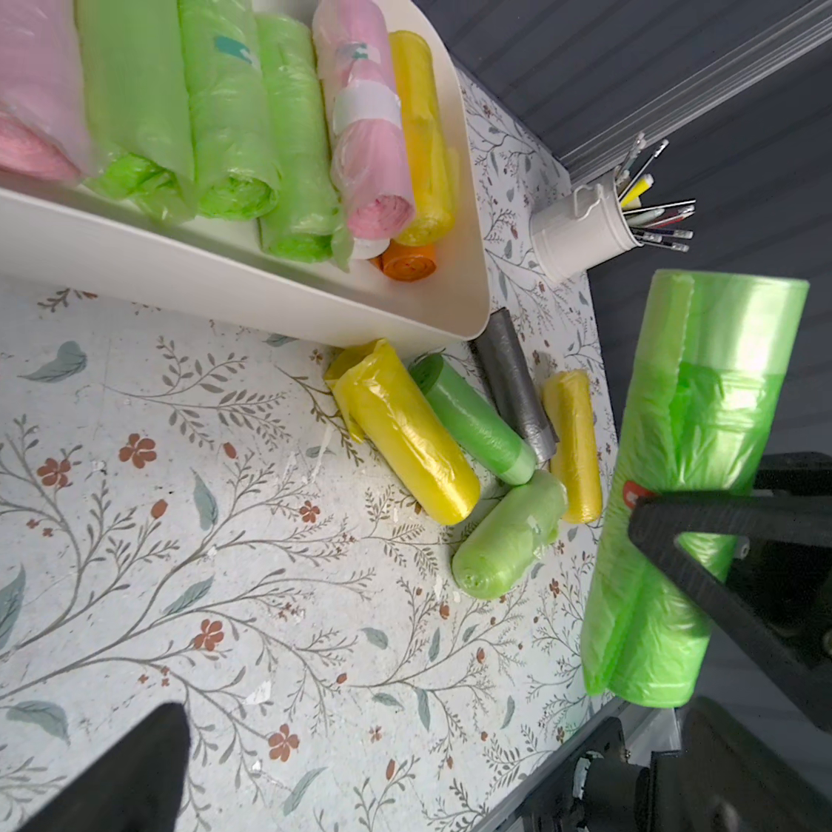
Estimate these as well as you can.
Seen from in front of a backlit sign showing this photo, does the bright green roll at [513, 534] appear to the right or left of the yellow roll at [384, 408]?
right
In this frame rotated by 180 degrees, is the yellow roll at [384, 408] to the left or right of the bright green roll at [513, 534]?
right
